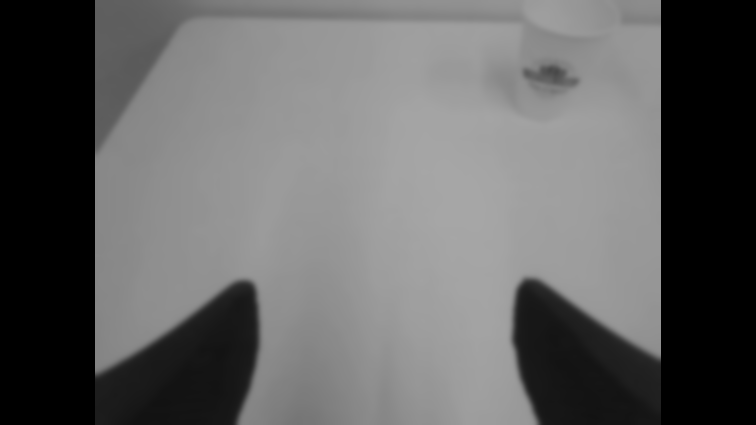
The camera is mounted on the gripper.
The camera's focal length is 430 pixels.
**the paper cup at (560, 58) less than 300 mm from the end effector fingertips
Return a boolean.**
False

